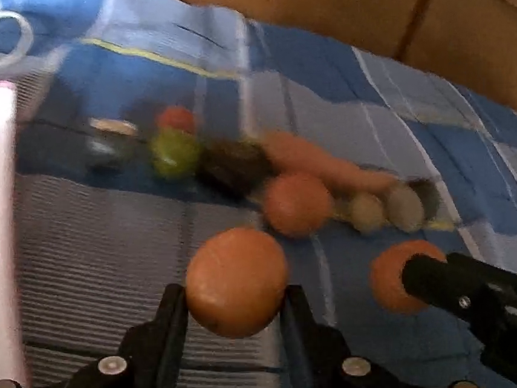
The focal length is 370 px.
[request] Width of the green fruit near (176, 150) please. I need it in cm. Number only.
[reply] 3.0
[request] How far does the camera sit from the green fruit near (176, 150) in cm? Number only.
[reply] 22.0
